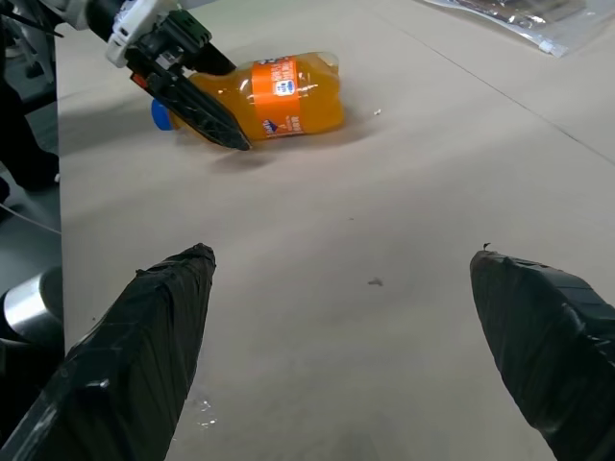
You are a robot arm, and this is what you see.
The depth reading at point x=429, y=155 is 11.1 inches.
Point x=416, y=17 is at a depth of 17.5 inches.
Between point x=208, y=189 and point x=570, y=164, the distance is 10.2 inches.
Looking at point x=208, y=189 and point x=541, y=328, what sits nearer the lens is point x=541, y=328.
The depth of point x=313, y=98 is 11.3 inches.
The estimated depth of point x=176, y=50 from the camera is 10.8 inches.
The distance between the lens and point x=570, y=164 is 10.3 inches.
